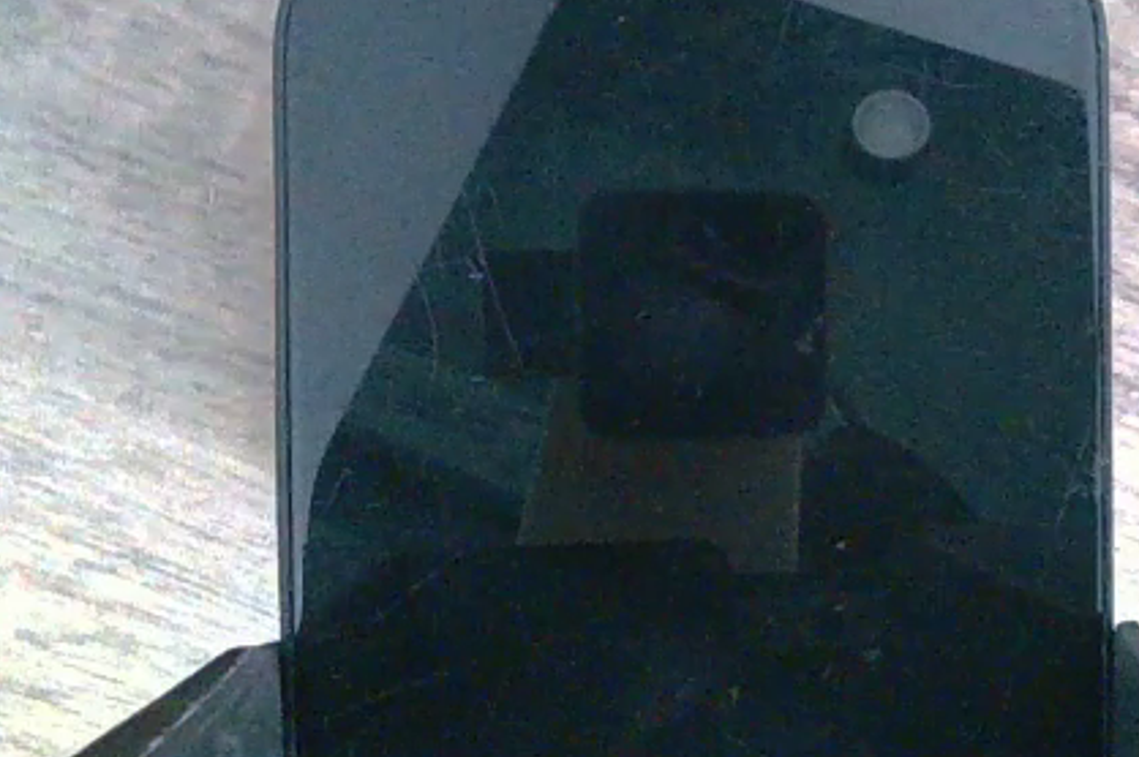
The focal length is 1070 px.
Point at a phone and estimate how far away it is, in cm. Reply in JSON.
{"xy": [693, 213], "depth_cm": 8.8}
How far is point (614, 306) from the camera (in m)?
0.087
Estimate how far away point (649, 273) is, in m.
0.087
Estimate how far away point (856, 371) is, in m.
0.087
